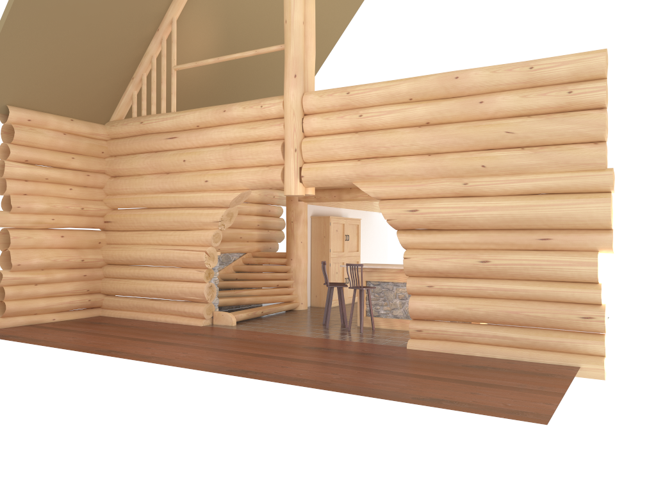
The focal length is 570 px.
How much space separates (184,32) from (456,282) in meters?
8.53

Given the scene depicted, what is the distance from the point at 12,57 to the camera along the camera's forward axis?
10.6m

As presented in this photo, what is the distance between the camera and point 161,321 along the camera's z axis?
39.7ft

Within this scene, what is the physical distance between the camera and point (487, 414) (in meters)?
5.80

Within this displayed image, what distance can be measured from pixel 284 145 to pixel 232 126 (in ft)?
4.44

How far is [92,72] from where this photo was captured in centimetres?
1197

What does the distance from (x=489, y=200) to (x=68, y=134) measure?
9008 millimetres

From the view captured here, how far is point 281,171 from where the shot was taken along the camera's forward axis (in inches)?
419

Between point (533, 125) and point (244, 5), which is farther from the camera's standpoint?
point (244, 5)

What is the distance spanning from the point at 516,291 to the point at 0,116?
1026 cm

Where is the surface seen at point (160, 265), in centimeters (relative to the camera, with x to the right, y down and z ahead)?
(-362, 42, 1228)

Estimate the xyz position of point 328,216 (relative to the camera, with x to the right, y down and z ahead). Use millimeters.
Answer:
(8, -765, 14902)

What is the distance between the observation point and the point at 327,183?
33.6 ft

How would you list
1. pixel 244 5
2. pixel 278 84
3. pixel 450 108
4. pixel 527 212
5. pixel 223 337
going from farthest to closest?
pixel 278 84, pixel 244 5, pixel 223 337, pixel 450 108, pixel 527 212

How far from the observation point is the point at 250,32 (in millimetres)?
14316

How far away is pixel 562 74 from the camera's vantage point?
8.26m

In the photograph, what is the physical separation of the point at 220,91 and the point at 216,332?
711cm

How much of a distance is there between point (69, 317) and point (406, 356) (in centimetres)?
777

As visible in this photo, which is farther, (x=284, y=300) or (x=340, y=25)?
(x=340, y=25)

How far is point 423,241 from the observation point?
9.33m

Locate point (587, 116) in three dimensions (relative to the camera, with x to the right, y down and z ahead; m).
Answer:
(3.67, -1.83, 8.05)

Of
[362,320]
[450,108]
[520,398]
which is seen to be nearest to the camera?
[520,398]

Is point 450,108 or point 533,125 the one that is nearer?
point 533,125
